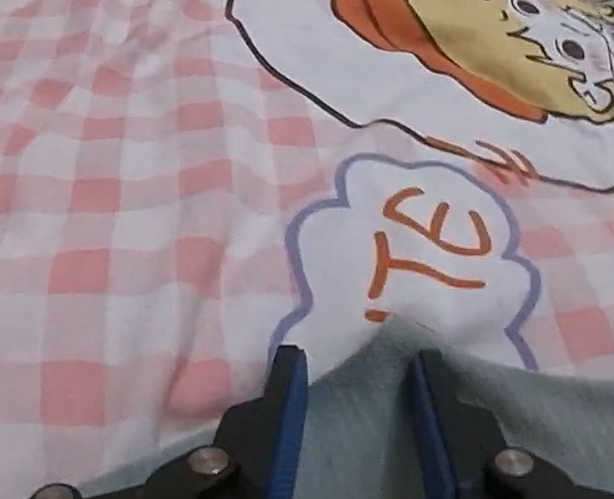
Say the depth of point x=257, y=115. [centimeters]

19.0cm

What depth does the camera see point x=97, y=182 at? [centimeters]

15.7cm

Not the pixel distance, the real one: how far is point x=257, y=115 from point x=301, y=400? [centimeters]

12.2cm

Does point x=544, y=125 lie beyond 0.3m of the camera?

no

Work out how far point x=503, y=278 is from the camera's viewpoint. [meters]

0.143m

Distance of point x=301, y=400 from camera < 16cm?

yes

